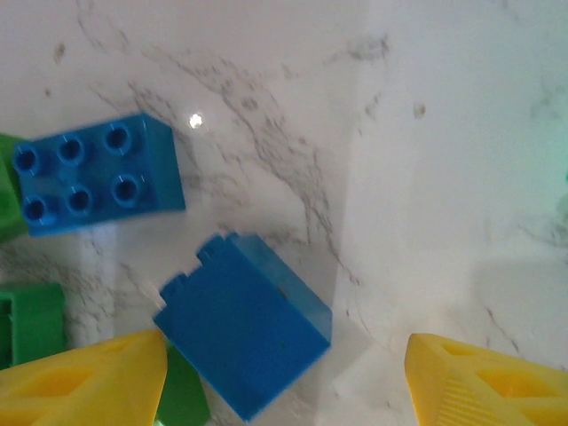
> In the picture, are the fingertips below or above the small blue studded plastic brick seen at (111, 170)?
Below.
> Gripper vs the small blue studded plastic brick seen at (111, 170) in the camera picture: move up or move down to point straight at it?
Up.
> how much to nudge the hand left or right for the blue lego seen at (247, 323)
Left 0.4 in.
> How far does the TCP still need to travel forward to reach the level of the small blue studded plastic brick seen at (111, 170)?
1.3 in.
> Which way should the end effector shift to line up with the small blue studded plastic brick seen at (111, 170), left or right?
Left.
